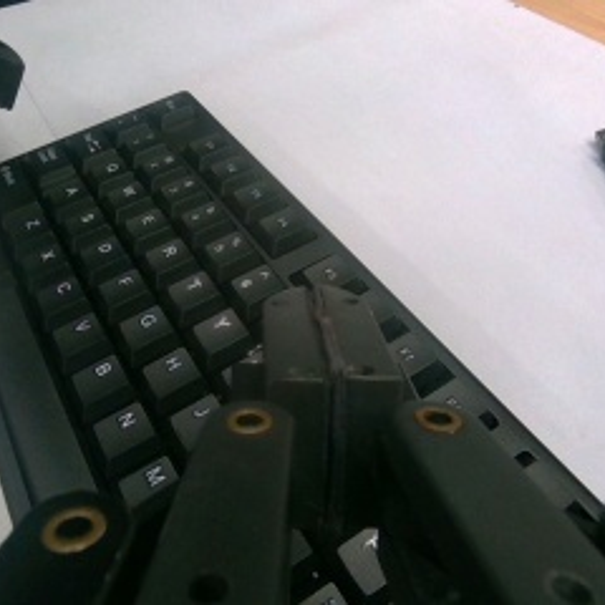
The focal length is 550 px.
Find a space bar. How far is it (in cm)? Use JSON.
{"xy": [51, 462], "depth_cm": 14.7}
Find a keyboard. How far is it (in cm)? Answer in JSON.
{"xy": [119, 243], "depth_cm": 20.3}
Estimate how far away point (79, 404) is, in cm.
15.7
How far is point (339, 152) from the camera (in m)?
0.254
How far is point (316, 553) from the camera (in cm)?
12.4
